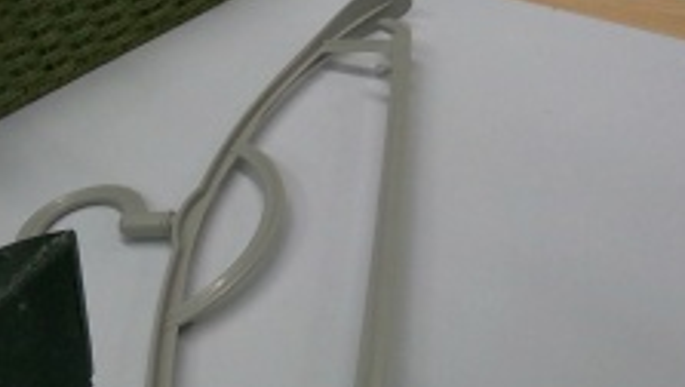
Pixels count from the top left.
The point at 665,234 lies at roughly 27.9 cm from the camera.
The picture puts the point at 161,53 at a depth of 46.1 cm.
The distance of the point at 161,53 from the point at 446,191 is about 24.5 cm.
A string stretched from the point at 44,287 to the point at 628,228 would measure 25.8 cm.
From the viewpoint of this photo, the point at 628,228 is 28.4 cm away.
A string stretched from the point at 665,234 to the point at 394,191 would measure 11.5 cm.
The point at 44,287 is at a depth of 8.1 cm.
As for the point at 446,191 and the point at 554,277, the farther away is the point at 446,191.
